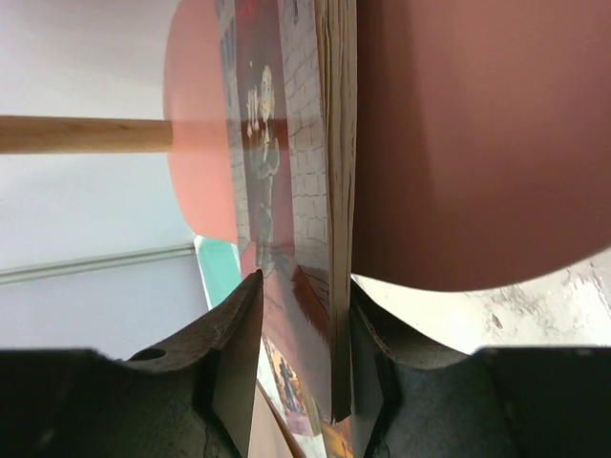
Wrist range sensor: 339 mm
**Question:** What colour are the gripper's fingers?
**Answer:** The gripper's fingers are black.

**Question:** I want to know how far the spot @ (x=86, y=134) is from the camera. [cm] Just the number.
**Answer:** 30.6

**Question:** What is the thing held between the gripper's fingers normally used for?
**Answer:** It looks like a book, which is normally used for reading.

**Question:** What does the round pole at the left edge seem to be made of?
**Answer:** It seems to be made of wood.

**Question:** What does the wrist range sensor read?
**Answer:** The wrist range sensor reads 339 mm.

